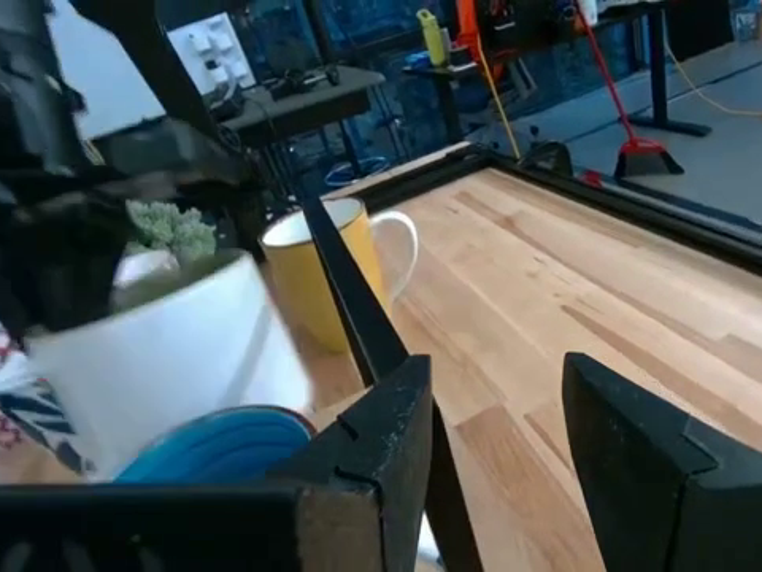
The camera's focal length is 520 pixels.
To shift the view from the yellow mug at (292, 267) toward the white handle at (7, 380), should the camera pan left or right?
left
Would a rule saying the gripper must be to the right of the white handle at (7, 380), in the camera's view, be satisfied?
yes
